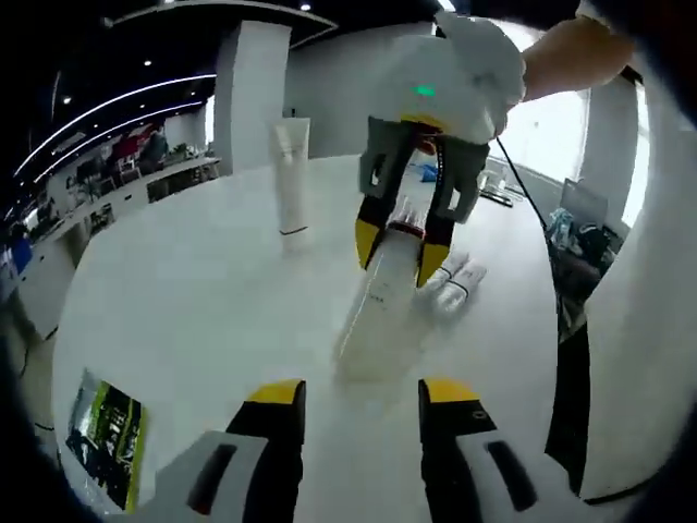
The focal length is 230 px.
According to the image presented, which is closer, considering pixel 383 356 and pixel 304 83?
pixel 383 356

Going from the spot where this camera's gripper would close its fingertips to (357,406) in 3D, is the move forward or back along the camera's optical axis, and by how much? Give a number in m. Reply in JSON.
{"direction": "forward", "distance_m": 0.035}

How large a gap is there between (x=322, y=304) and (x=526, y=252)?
0.588m

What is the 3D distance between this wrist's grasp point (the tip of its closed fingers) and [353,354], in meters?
0.074

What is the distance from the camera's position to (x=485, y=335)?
0.790 feet

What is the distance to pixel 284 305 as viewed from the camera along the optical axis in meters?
0.238

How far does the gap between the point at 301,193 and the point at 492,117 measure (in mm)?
262

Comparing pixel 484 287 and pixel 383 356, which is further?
pixel 484 287

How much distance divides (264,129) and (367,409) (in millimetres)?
2844

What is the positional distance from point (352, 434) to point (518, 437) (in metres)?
0.155

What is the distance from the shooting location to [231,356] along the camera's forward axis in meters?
0.173

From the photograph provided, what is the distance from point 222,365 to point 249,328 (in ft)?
0.162

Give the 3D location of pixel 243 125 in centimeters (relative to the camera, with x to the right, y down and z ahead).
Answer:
(-129.6, -169.1, 194.2)

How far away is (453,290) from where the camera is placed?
28.7cm

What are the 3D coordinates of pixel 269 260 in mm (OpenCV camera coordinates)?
(-123, -21, 303)

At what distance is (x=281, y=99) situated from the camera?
6.460ft

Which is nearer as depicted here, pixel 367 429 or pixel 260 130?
pixel 367 429

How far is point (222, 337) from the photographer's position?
18.8cm

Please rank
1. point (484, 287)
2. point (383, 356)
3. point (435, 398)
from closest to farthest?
point (435, 398)
point (383, 356)
point (484, 287)

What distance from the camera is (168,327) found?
0.581ft

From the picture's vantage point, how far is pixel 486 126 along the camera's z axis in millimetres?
99

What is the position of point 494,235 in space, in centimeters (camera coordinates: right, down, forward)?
(38.8, -11.4, 56.6)

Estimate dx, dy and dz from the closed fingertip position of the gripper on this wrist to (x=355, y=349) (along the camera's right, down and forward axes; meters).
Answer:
(0.000, 0.014, 0.073)

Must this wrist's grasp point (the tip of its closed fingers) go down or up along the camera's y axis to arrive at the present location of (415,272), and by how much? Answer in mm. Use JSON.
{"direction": "up", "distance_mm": 53}

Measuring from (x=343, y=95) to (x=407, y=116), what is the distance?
11.035ft

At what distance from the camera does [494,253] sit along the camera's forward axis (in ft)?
1.495

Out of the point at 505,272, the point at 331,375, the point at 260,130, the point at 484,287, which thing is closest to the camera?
the point at 331,375
